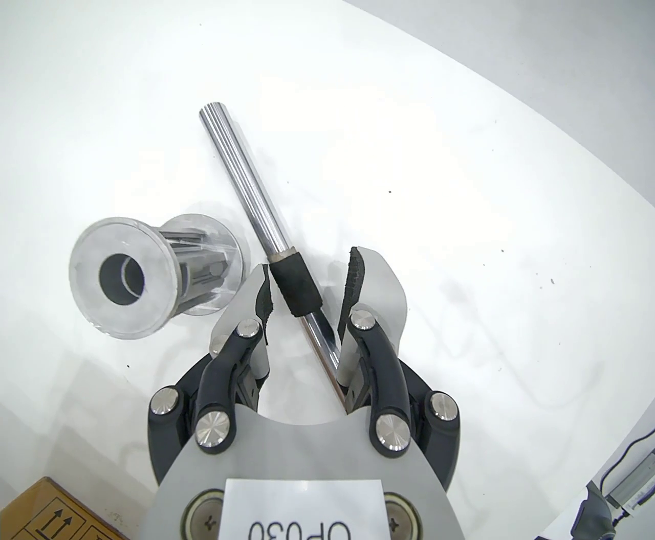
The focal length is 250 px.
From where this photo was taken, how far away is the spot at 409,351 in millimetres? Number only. 550
